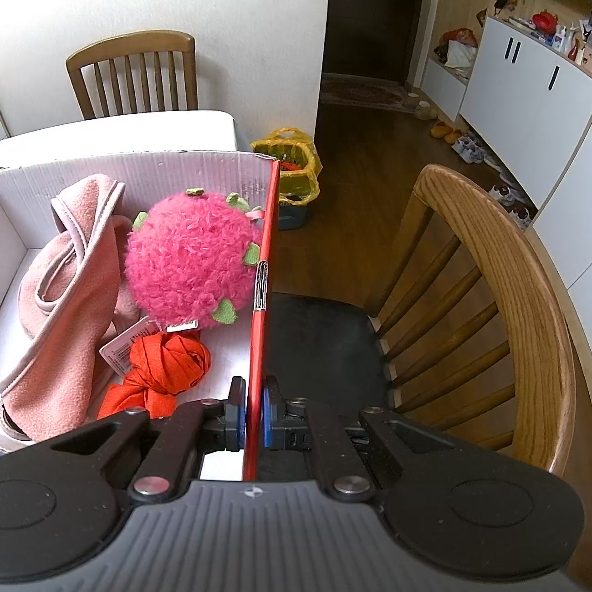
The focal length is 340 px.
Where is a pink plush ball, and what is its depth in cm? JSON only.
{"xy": [183, 264], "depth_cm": 18.4}
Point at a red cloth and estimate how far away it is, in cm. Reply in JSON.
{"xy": [168, 362], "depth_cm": 19.8}
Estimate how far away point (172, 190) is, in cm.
23.7
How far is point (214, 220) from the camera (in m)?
0.192
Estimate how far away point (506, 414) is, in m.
0.829
